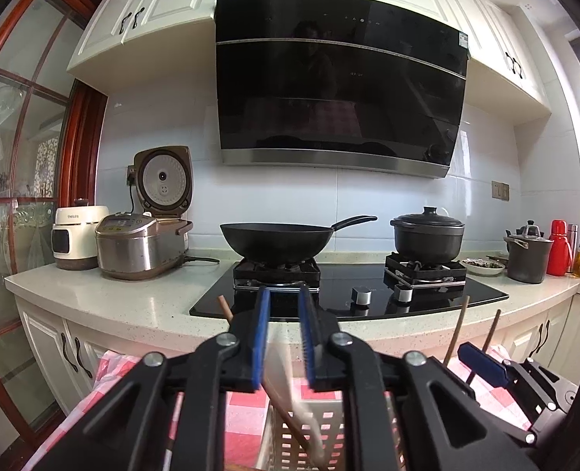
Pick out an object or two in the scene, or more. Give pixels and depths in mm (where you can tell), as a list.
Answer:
- rice cooker (141, 244): 572 mm
- black pot (427, 234): 574 mm
- black hob (347, 289)
- wok (278, 240): 547 mm
- blurred white spoon (291, 399): 158 mm

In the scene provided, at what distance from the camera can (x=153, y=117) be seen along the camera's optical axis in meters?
0.875

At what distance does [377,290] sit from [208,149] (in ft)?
2.653

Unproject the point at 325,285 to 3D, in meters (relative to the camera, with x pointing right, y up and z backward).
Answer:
(0.096, -0.135, -0.632)

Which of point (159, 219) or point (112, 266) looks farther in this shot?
point (159, 219)

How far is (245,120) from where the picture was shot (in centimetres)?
73.2

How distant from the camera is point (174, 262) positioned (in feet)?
2.320

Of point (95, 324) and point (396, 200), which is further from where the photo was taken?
point (396, 200)

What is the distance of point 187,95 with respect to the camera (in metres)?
0.865

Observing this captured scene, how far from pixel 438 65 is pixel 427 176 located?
0.462m

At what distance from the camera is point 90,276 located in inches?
22.04

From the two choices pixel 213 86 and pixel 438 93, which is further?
pixel 213 86

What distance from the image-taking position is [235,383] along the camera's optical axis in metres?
0.065

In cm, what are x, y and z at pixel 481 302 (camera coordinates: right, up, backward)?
(47.7, -16.4, -43.8)

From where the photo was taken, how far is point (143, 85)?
84.9cm

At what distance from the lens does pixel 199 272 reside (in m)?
0.726

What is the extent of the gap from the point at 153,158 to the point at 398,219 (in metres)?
0.877

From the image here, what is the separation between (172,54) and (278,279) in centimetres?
93.6
